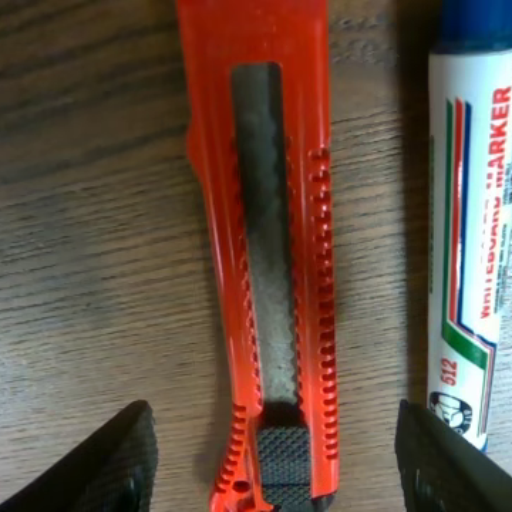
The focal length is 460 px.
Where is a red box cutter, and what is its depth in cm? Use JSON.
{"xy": [241, 33], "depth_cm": 7.5}
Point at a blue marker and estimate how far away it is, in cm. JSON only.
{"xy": [480, 59], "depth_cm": 7.1}
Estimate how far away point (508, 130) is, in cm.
7.5
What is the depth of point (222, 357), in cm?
11.8
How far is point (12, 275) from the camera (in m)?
0.107
